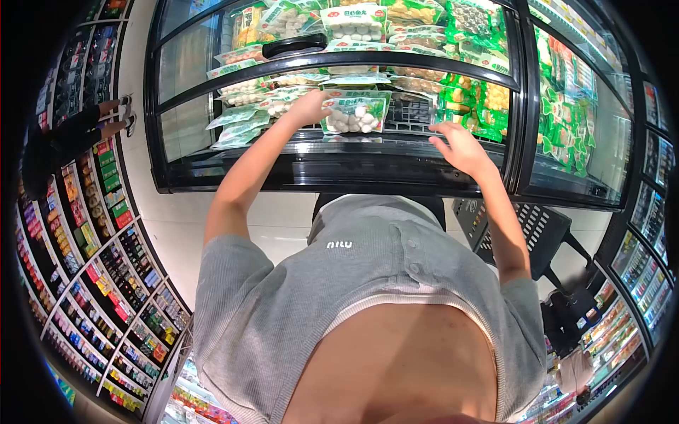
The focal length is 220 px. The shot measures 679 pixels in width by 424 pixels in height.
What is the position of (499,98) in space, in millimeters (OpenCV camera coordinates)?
(495, -402, 500)

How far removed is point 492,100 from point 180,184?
1774mm

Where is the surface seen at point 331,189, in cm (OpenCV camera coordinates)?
(-4.1, -7.4, 51.1)

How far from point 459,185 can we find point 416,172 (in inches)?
3.85

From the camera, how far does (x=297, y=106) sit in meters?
0.371

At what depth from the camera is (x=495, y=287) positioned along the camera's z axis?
0.190 metres

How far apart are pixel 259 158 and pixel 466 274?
13.07 inches

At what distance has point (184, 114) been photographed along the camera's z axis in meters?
0.602

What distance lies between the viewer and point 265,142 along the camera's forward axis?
33.1 centimetres

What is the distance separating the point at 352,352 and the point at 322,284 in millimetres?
66

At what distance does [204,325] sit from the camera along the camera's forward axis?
14.8 cm

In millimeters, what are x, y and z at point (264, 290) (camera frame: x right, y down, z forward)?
(-76, 63, 180)

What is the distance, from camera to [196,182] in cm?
133.1

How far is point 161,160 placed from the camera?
41.5 centimetres

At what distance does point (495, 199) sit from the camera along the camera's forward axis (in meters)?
0.299

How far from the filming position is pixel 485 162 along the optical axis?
30.1cm
